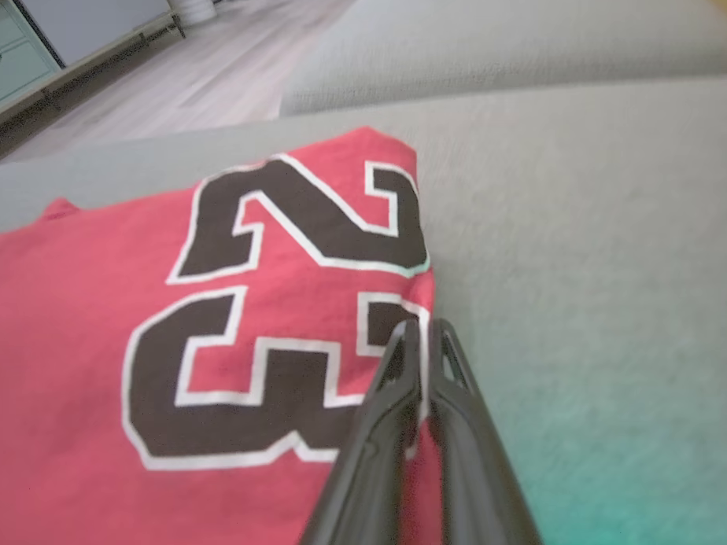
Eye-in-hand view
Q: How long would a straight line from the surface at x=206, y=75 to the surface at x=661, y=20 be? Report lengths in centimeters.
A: 198.5 cm
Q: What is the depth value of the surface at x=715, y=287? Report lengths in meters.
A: 0.114 m
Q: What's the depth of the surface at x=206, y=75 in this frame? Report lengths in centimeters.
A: 194.8 cm
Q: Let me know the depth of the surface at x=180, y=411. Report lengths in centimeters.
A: 9.3 cm
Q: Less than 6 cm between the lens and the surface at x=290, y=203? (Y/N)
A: N
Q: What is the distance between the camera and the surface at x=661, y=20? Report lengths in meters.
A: 0.369 m
